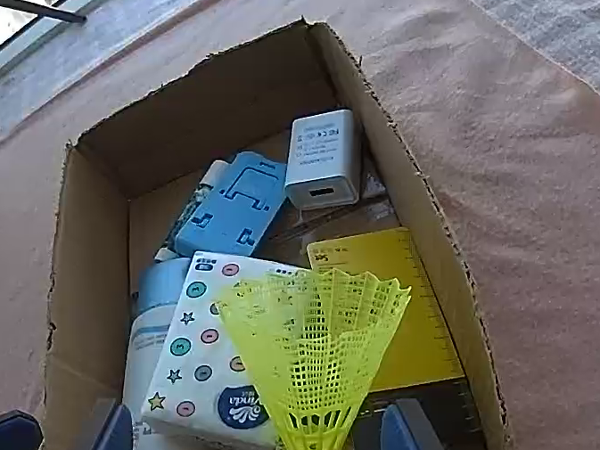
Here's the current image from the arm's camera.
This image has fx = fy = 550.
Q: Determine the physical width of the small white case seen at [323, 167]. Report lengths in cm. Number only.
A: 3.5
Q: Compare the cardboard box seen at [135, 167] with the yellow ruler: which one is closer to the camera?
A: yellow ruler
